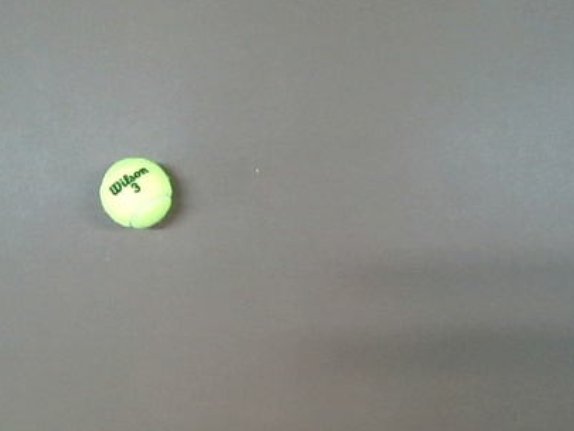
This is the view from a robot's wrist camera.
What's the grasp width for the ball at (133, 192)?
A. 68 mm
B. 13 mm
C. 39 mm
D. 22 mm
A
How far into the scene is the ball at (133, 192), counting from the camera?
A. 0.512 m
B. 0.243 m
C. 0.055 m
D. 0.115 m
A
